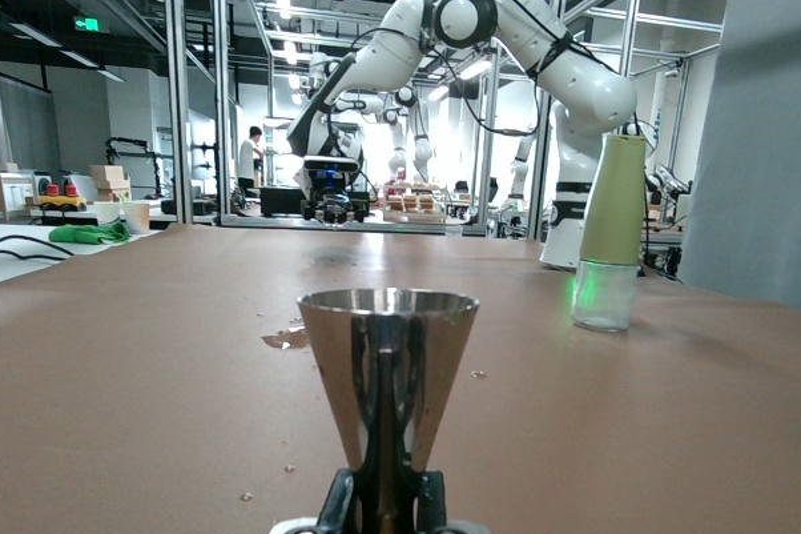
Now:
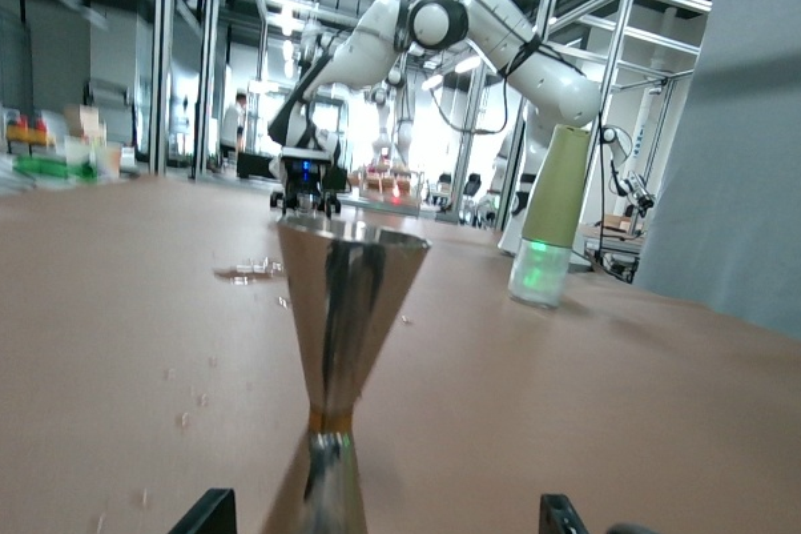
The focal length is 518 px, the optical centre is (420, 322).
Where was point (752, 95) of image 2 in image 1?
[788, 66]
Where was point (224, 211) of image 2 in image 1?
[257, 259]
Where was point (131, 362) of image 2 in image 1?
[198, 482]
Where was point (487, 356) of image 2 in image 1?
[579, 410]
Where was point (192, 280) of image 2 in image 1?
[242, 352]
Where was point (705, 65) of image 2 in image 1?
[732, 41]
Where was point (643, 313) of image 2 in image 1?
[719, 323]
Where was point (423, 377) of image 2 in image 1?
[521, 453]
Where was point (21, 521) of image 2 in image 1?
out of view
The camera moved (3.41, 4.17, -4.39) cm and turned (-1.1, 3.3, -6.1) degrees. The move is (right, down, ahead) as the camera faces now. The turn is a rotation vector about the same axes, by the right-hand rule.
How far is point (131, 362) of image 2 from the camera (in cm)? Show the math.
In image 1: (198, 482)
Lens distortion: small
Without the rotation = (198, 482) rotated by (1.1, -3.3, 6.1) degrees = (147, 449)
Parallax in y = 449 - 362 = 87 px
Pixels from centre = 449 - 322 = 127 px
Depth = (focal length * move down - pixels from centre * move ahead) / parallax = (518 * 4.17 - 127 * (-4.39)) / 87 = (2160.06 - (-557.53)) / 87 = 2717.59 / 87 = 31.2 cm
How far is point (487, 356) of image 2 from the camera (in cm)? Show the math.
In image 1: (579, 410)
Lens distortion: small
Without the rotation = (579, 410) rotated by (1.1, -3.3, 6.1) degrees = (537, 413)
Parallax in y = 413 - 356 = 57 px
Pixels from centre = 413 - 322 = 91 px
Depth = (focal length * move down - pixels from centre * move ahead) / parallax = (518 * 4.17 - 91 * (-4.39)) / 57 = (2160.06 - (-399.49)) / 57 = 2559.55 / 57 = 44.9 cm
